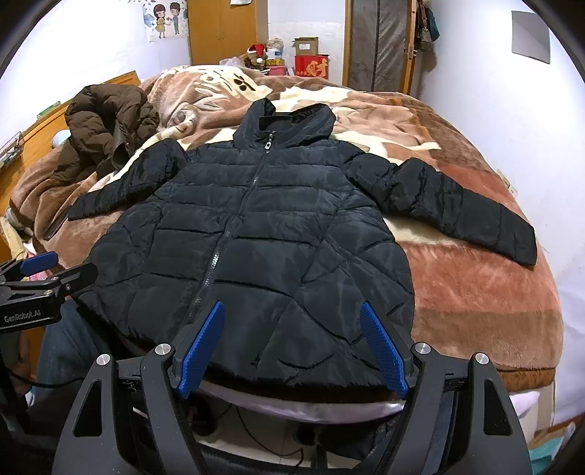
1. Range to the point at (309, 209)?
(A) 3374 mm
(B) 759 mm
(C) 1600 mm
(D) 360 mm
(D)
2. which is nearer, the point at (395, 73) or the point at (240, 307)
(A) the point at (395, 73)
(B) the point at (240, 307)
(B)
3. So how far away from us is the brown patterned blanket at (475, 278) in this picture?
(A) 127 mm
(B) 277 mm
(B)
